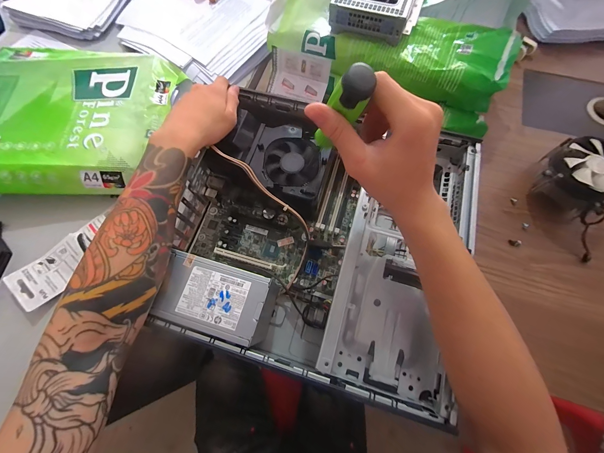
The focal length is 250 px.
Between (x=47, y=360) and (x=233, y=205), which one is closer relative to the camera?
(x=47, y=360)

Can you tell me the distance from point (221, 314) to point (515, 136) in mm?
580

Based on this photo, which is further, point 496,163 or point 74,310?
point 496,163

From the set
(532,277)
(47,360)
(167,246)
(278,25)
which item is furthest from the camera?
(278,25)

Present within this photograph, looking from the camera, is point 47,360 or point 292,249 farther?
point 292,249

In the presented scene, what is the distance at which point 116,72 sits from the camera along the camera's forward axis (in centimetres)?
43.6

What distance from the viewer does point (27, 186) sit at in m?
0.386

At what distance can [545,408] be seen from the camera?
0.209 metres

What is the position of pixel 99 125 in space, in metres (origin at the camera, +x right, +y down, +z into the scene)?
(-0.322, -0.161, 0.405)

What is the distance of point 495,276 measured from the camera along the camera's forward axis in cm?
39.7

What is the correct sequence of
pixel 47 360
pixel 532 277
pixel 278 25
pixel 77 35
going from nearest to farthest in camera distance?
pixel 47 360 → pixel 532 277 → pixel 278 25 → pixel 77 35

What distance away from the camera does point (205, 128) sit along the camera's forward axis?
30.8 centimetres

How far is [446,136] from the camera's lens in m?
0.350

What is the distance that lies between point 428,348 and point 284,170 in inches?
11.14

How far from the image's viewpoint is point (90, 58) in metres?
0.440

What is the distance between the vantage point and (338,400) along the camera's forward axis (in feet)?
1.540

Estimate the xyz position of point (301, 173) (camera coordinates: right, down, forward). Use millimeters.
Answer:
(-1, -75, 362)

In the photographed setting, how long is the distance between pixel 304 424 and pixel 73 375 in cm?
41.1

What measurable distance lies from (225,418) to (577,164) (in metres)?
0.736

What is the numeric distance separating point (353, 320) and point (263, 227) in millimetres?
193

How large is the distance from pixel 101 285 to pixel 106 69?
0.414 metres

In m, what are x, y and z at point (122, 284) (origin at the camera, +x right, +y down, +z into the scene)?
(-0.169, 0.055, 0.239)

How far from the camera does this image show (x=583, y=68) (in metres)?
0.562
